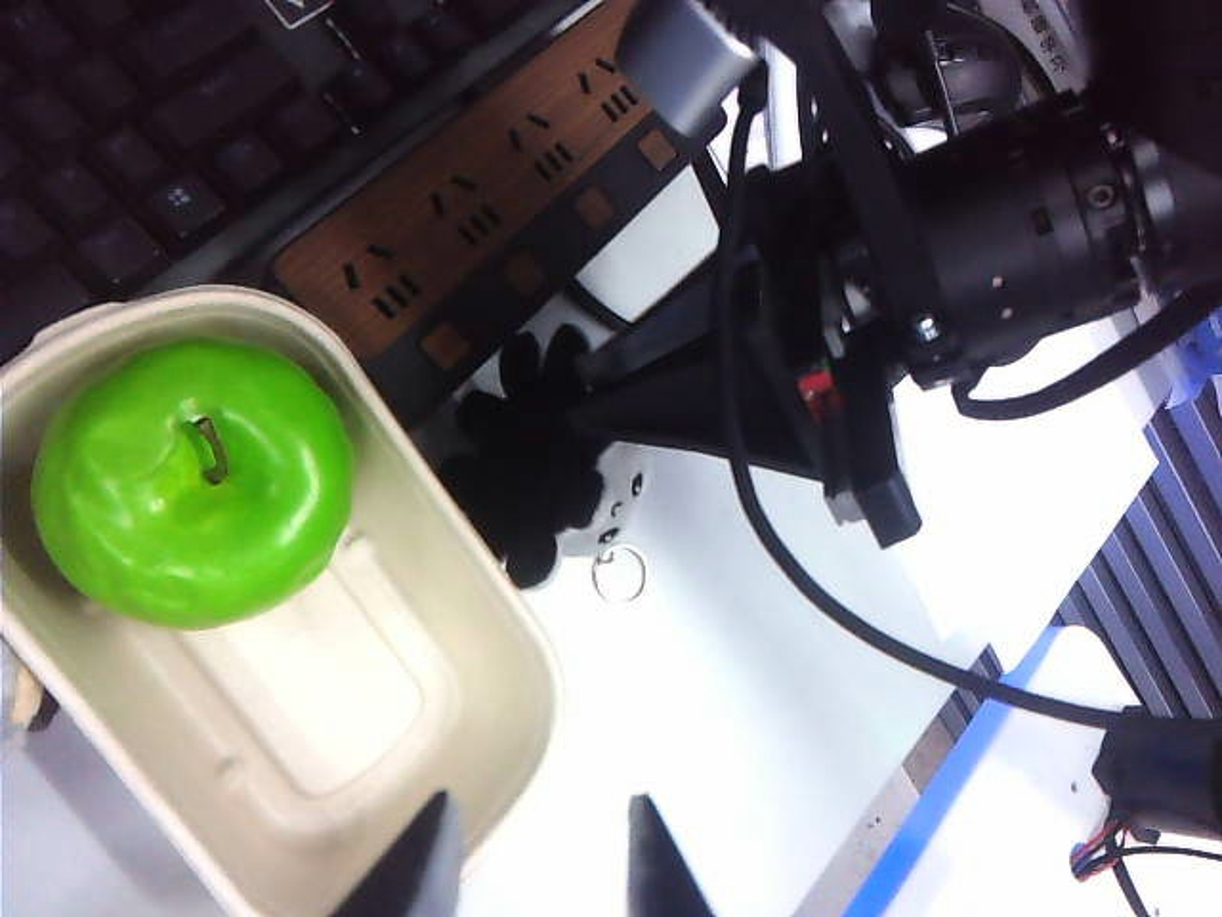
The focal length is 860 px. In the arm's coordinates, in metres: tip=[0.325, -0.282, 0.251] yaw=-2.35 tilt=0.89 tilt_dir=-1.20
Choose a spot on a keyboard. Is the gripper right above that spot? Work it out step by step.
Keyboard: pixel (153, 136)
Where the gripper would land: (286, 741)
Offset right in the picture ~ -0.065 m
Offset up in the picture ~ 0.169 m
Picture right, in the arm's axes = (cos(yaw), sin(yaw)) = (cos(-2.35), sin(-2.35)) = (-0.703, -0.711)
Picture up, in the arm's axes = (-sin(yaw), cos(yaw)) = (0.711, -0.703)
Move = offset right * picture right + offset up * picture up = -0.065 * (-0.703, -0.711) + 0.169 * (0.711, -0.703) = (0.166, -0.073) m
Goal = tip + move = (0.325, -0.282) + (0.166, -0.073) = (0.491, -0.355) m
Distance to move = sqrt(0.166**2 + (-0.073)**2) = 0.181 m
Lined up (within 0.02 m)? 0.181 >= 0.02, so no
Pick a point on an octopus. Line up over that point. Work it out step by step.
Octopus: pixel (535, 478)
Where the gripper would land: (286, 741)
Offset right in the picture ~ 0.063 m
Offset up in the picture ~ 0.087 m
Picture right, in the arm's axes = (cos(yaw), sin(yaw)) = (cos(-2.35), sin(-2.35)) = (-0.703, -0.711)
Picture up, in the arm's axes = (-sin(yaw), cos(yaw)) = (0.711, -0.703)
Move = offset right * picture right + offset up * picture up = 0.063 * (-0.703, -0.711) + 0.087 * (0.711, -0.703) = (0.018, -0.106) m
Goal = tip + move = (0.325, -0.282) + (0.018, -0.106) = (0.343, -0.388) m
Distance to move = sqrt(0.018**2 + (-0.106)**2) = 0.108 m
Lined up to begin with (within 0.02 m)? 0.108 >= 0.02, so no
